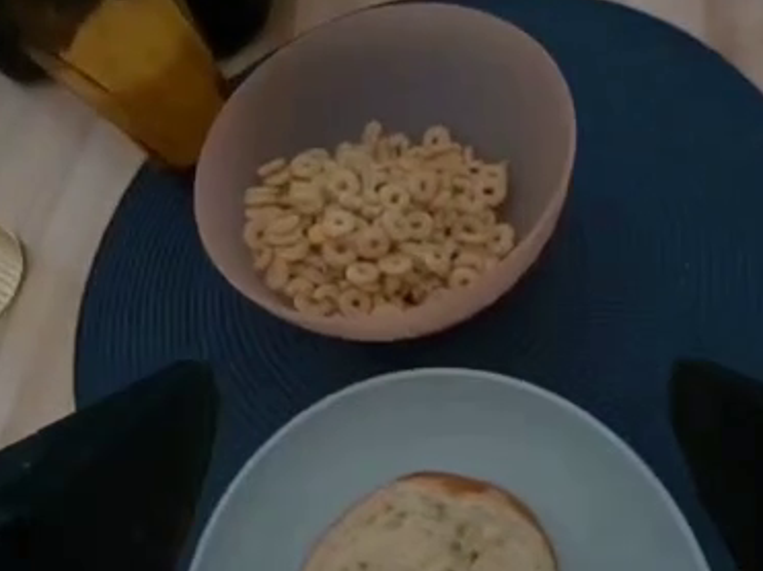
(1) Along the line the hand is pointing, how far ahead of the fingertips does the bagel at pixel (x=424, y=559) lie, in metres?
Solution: 0.095
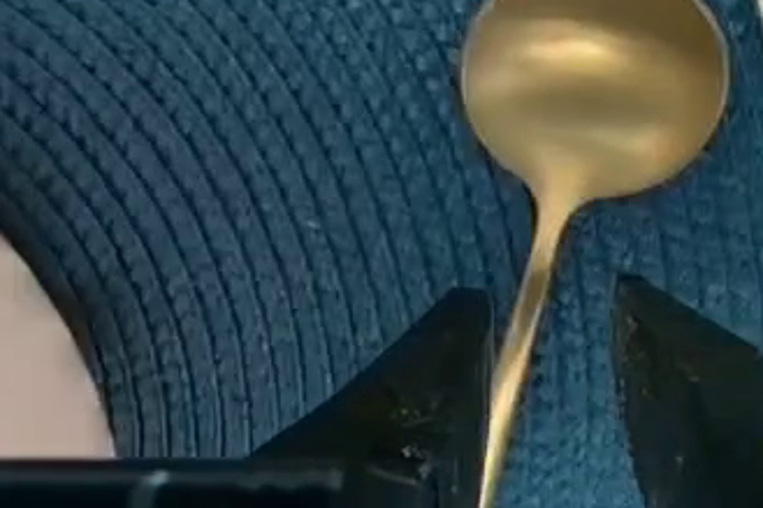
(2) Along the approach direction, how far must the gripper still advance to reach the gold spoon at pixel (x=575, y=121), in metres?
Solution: 0.022
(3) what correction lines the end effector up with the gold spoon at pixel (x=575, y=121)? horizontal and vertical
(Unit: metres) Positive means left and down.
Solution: (-0.004, -0.021)
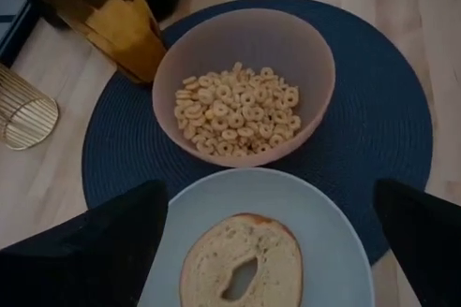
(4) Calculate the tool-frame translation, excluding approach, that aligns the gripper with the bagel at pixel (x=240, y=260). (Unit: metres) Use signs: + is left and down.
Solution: (0.018, 0.118)
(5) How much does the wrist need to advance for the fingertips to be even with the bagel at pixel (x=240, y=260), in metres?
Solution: 0.099
